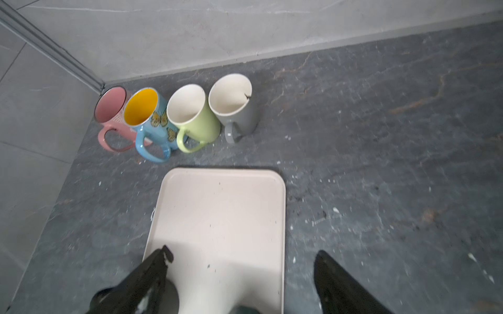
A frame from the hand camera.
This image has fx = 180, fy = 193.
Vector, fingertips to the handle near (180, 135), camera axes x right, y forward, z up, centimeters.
[-10.7, 22.7, 8.7]

